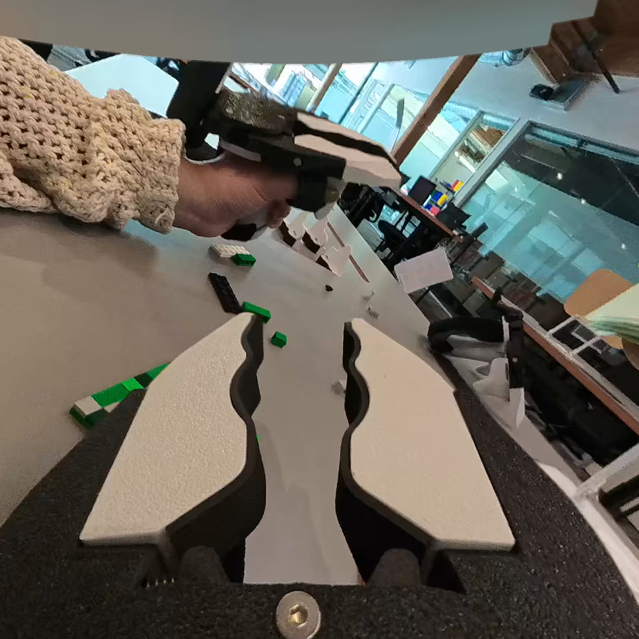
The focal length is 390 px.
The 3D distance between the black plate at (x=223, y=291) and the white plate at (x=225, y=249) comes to 9 cm.
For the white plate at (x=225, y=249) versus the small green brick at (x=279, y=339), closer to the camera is the small green brick.
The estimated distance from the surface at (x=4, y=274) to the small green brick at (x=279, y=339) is 17 cm.
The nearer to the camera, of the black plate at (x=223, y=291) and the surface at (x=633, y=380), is the black plate at (x=223, y=291).
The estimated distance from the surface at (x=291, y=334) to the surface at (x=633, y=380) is 278 cm.
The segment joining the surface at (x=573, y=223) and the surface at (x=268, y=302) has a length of 523 cm.
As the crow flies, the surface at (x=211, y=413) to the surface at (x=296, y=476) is 14 cm.
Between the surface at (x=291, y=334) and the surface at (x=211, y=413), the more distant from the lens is the surface at (x=291, y=334).
